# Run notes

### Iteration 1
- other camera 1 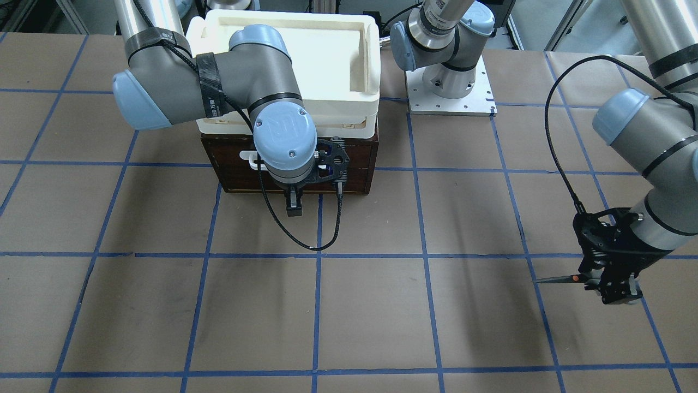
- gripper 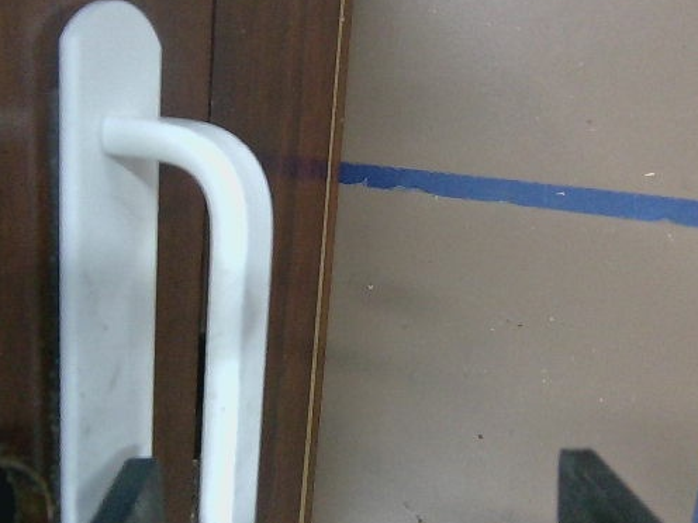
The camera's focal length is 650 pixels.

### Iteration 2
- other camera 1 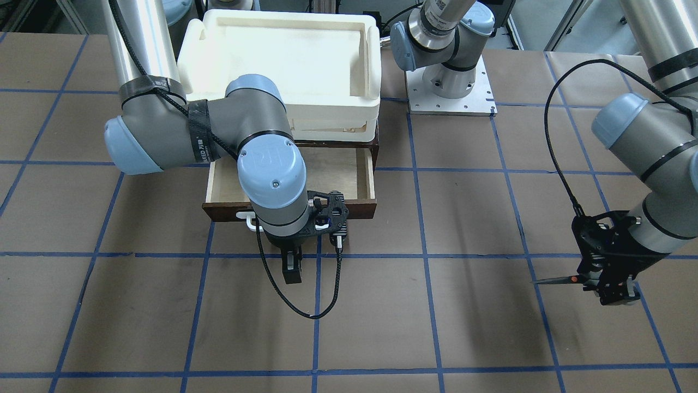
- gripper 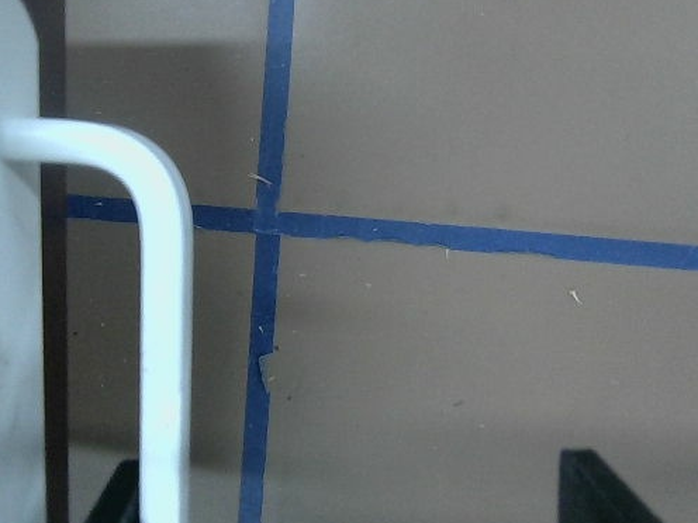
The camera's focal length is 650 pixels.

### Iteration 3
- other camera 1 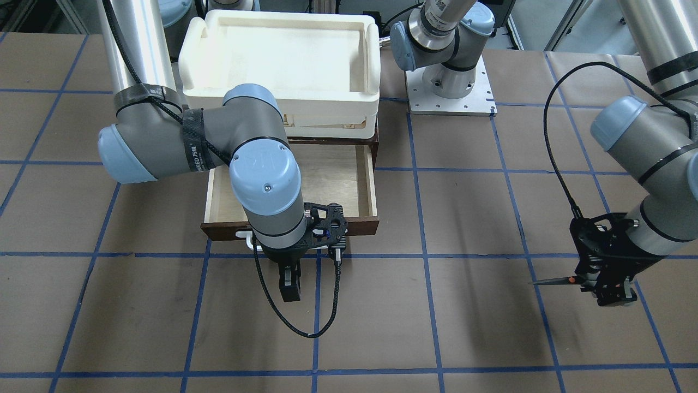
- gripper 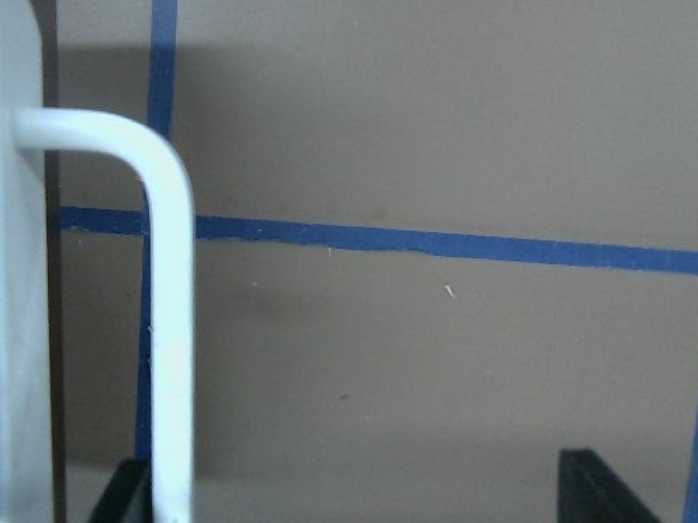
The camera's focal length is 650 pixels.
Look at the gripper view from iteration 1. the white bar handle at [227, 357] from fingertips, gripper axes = Left: 3 cm, up: 4 cm and back: 4 cm
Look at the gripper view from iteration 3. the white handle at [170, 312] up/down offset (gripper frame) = Up: 5 cm
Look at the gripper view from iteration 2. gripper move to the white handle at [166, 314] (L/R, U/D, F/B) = Left: 4 cm, up: 4 cm and back: 2 cm
